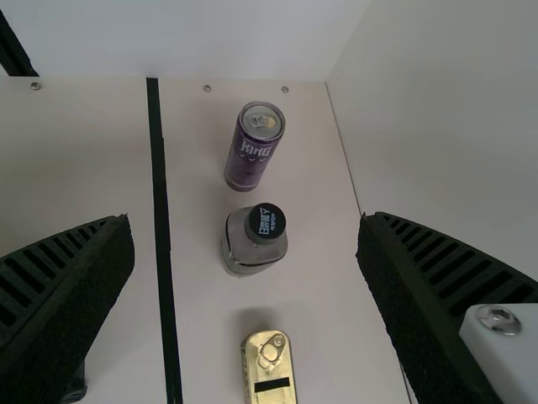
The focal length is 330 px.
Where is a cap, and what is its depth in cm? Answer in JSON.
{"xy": [266, 219], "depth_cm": 32.6}
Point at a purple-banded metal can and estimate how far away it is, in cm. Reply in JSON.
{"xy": [261, 126], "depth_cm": 38.0}
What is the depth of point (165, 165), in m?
0.497
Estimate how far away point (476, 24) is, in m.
0.328
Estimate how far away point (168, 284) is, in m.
0.438
